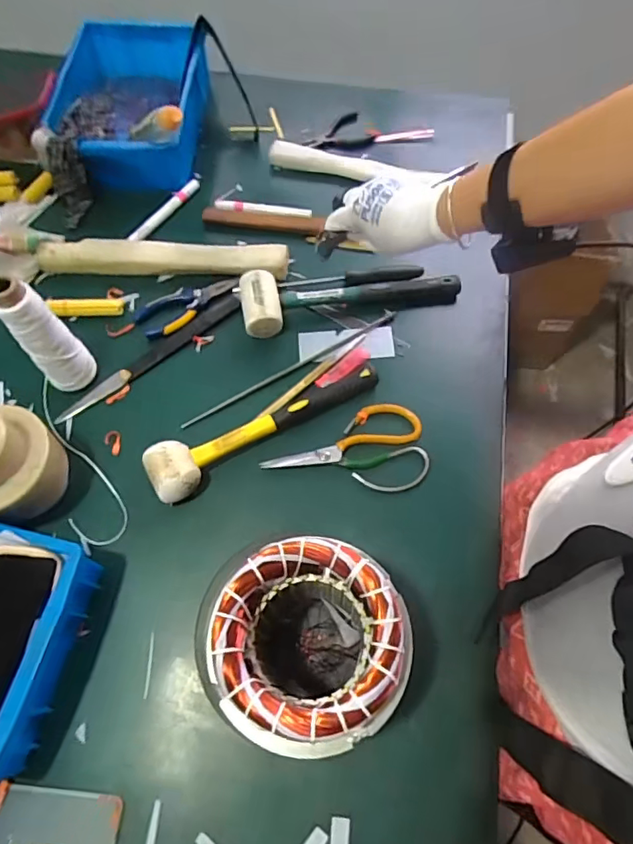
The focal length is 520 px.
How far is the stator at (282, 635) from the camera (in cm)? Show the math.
Opposite edges: (305, 535), (305, 759)
Physical span ~ 18.9 cm
Apparent span = 759 - 535 = 224 px
Depth = focal length * physical span / apparent span = 520 * 18.9 / 224 = 43.9 cm
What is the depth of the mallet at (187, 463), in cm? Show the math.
Opposite edges: (149, 482), (375, 369)
Physical span ~ 28.4 cm
Apparent span = sqrt((375 - 149)**2 + (482 - 369)**2) = 253 px
Depth = focal length * physical span / apparent span = 520 * 28.4 / 253 = 58.4 cm
